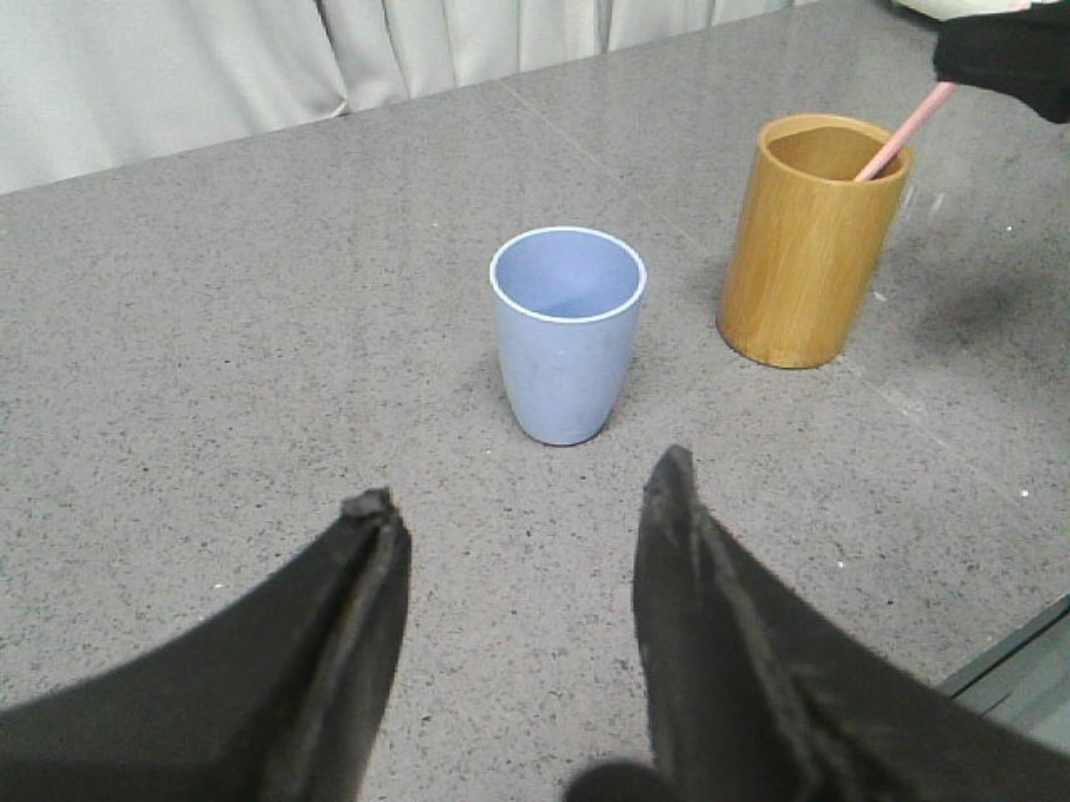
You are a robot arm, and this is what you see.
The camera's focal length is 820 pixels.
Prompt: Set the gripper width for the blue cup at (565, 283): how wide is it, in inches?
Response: Roughly 2.7 in

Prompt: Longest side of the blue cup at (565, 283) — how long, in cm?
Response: Roughly 11.9 cm

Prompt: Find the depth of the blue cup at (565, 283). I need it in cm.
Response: Roughly 45.4 cm

